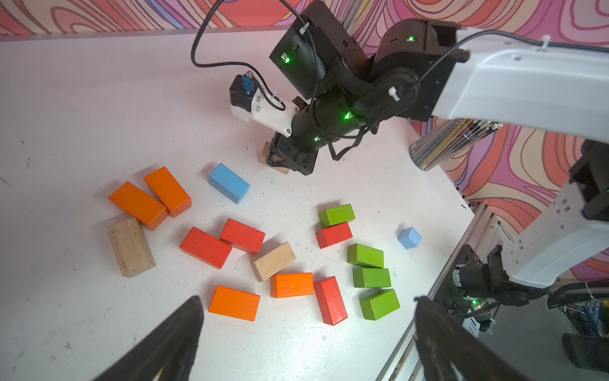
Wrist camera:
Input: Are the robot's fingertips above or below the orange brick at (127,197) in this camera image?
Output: Below
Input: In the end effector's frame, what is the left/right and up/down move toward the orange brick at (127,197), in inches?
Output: 8.9 to the left, 1.8 down
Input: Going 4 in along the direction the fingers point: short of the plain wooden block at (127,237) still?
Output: Yes
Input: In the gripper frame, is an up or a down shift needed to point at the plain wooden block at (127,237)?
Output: down
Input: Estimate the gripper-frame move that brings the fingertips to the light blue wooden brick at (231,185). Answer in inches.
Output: 4.6 to the left, 2.5 down, 9.5 forward
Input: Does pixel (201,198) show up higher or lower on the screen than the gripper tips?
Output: Higher
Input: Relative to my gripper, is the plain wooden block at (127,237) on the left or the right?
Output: left
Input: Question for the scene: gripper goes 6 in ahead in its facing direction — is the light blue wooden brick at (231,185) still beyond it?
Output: Yes
